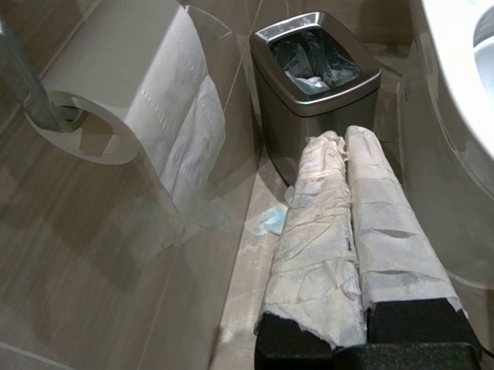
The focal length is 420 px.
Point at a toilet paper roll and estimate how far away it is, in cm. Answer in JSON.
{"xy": [128, 73], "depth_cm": 22.6}
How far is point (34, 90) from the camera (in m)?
0.201
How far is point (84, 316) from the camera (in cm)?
35.0
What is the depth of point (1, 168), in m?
0.253
